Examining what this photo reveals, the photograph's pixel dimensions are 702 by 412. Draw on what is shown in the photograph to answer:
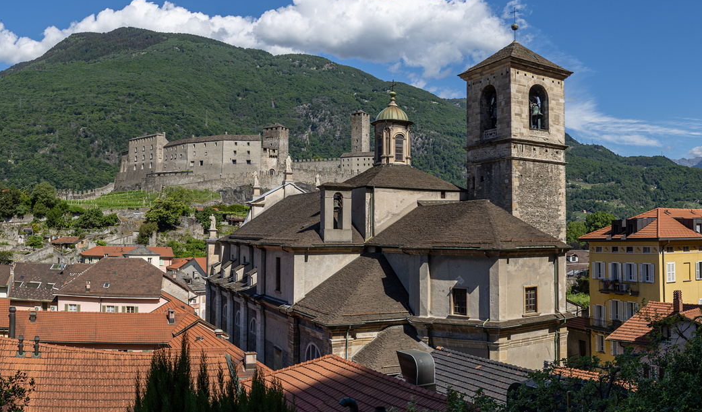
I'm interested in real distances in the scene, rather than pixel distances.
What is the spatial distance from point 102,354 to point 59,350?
3.41ft

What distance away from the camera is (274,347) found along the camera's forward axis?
2653 cm

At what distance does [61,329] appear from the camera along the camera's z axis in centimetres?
3078

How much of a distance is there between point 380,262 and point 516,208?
720cm

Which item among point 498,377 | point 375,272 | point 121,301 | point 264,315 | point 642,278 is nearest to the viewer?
point 498,377

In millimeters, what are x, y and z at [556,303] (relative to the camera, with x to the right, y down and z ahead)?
(7512, 3544, 21501)

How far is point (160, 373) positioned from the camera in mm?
7734

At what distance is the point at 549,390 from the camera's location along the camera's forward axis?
7206mm

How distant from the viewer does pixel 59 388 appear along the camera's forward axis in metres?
14.4

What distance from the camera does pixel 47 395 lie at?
1423cm

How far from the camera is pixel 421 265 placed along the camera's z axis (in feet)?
71.1

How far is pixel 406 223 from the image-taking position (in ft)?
80.8

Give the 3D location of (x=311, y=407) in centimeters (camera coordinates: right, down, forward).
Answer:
(-84, 449, 1364)

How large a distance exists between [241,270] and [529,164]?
51.5ft

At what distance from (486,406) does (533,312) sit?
48.6 ft

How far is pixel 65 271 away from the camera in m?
55.6

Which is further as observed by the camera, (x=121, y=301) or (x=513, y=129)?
(x=121, y=301)

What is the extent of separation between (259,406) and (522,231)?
15815 mm

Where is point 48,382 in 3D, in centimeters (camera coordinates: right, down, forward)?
(-693, 408, 1456)

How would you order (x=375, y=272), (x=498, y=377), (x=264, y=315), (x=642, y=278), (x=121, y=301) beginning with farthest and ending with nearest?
(x=121, y=301) > (x=642, y=278) > (x=264, y=315) > (x=375, y=272) > (x=498, y=377)

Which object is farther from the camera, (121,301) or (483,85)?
(121,301)

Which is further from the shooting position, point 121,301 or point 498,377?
point 121,301

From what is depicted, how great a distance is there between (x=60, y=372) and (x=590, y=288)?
3403 centimetres
